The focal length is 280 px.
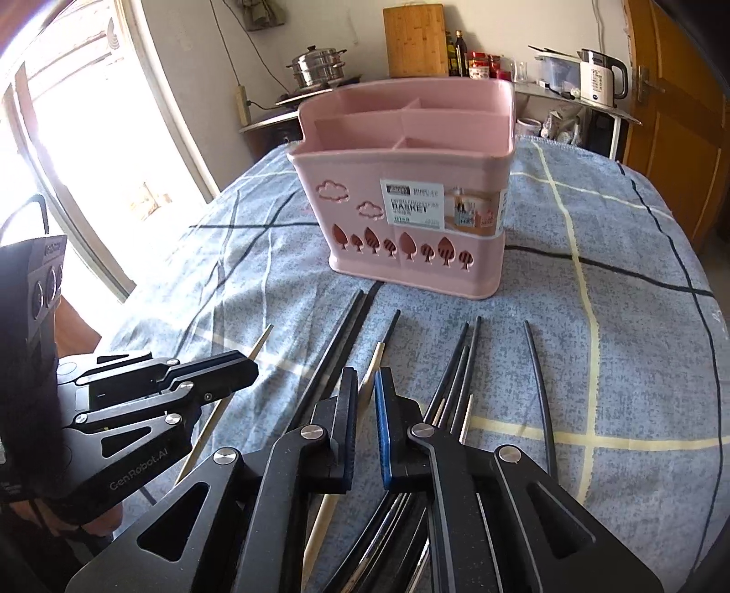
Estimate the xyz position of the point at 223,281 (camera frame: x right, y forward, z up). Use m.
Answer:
(-0.145, 0.267, 0.026)

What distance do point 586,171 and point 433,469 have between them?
44.6 cm

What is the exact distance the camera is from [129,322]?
27.4cm

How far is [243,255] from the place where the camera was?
0.289 meters

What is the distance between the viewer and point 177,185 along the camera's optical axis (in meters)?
1.183

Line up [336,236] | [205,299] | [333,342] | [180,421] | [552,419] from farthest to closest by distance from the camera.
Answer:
[205,299] > [336,236] > [333,342] > [552,419] > [180,421]

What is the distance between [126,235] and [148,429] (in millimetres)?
4050

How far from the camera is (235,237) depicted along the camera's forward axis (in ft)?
1.052

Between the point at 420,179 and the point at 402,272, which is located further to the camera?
the point at 402,272

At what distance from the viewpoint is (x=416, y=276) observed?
210mm

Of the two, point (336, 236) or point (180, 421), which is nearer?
point (180, 421)

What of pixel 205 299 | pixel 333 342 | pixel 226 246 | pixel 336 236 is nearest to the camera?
pixel 333 342

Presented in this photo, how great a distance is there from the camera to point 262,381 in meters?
0.185

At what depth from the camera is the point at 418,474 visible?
0.205ft

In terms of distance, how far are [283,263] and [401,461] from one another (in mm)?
227

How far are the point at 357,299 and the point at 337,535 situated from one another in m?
0.163

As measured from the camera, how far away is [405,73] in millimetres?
1034

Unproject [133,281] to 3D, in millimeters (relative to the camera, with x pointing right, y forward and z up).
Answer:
(-978, 897, 105)

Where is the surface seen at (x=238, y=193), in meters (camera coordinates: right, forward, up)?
(-0.213, 0.420, 0.194)

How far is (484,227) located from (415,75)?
4.631 feet

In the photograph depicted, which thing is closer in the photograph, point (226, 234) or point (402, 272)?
point (402, 272)

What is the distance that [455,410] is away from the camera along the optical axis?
14.7 centimetres

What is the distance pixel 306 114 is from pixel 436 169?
0.115 meters
